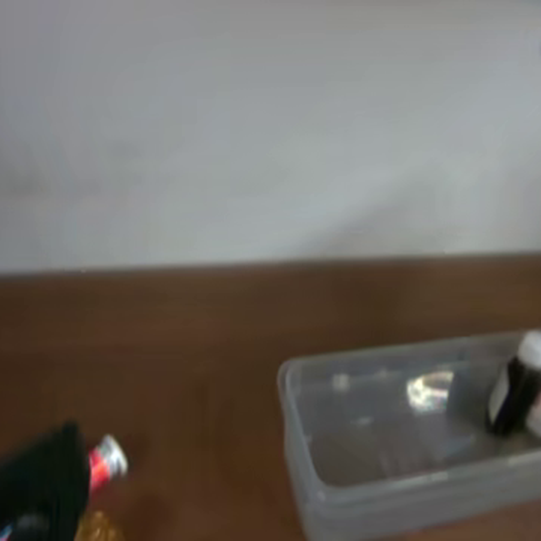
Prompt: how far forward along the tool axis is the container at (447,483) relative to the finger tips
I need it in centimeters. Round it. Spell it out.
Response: Eighteen centimetres

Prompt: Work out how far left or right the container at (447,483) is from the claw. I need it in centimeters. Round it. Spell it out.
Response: Right by nine centimetres

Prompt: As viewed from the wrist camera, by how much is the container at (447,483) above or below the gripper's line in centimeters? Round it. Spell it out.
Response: Down by twenty-three centimetres

